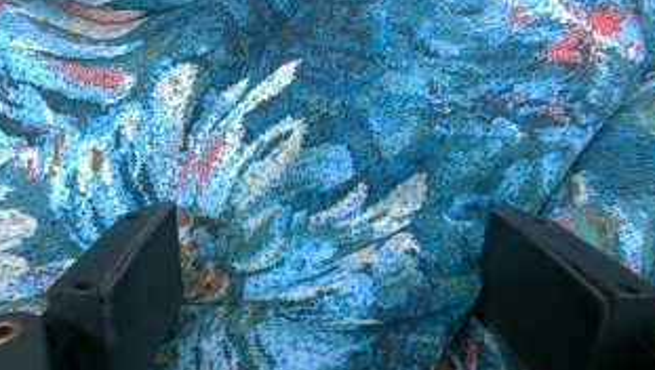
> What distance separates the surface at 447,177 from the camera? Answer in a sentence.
The depth is 101 mm.
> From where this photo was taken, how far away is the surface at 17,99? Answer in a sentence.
The camera is 106 mm from the surface at 17,99.
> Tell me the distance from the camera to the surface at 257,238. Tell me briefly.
Roughly 95 mm from the viewpoint.
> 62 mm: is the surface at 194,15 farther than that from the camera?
Yep
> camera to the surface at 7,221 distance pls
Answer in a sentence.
I'd estimate 94 mm.
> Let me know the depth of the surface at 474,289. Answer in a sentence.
It's roughly 83 mm from the lens.
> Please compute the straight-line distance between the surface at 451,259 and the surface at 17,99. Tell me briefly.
Just about 106 mm.
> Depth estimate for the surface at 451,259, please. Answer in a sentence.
The surface at 451,259 sits about 84 mm away.
